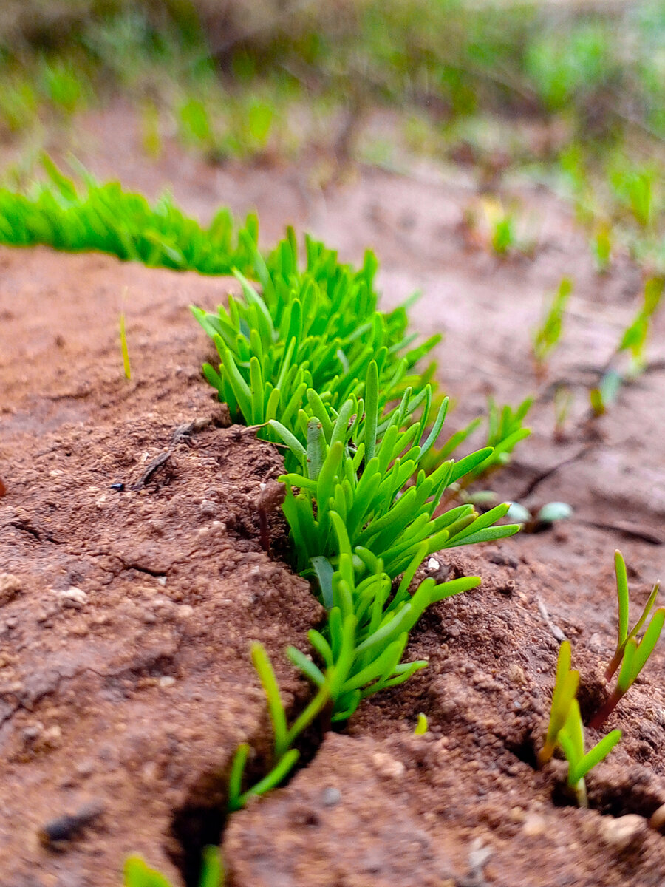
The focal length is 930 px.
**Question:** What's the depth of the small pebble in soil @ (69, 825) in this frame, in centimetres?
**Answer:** Approximately 10.1 cm

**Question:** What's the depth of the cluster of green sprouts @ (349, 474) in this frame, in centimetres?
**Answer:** Approximately 12.8 cm

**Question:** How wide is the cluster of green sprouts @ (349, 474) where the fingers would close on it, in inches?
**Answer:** Approximately 1.3 in

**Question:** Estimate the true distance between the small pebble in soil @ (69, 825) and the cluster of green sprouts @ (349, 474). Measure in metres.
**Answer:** Approximately 0.055 m

